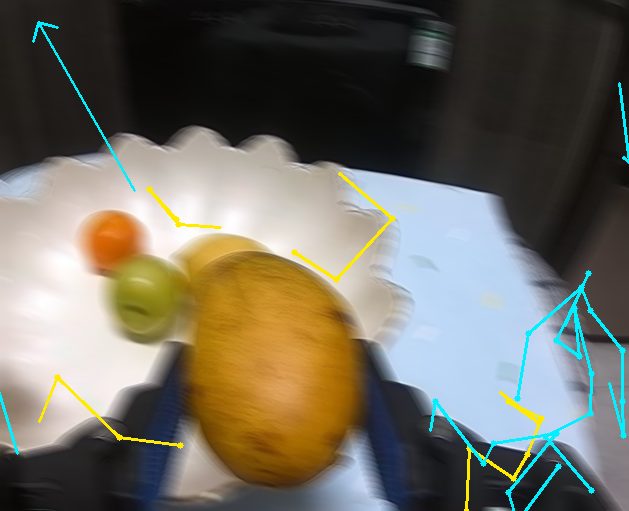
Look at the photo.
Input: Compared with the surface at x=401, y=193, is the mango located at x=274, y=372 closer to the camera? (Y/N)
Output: Y
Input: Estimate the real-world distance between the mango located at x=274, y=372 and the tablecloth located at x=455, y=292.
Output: 23.8cm
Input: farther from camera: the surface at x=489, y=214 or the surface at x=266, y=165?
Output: the surface at x=489, y=214
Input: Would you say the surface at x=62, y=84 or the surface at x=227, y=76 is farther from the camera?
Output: the surface at x=227, y=76
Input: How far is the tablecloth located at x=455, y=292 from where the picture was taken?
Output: 29.7cm
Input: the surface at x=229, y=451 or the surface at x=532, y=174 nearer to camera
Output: the surface at x=229, y=451
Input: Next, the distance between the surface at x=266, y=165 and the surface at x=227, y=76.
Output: 44.8cm
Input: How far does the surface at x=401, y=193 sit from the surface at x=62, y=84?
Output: 58.0cm
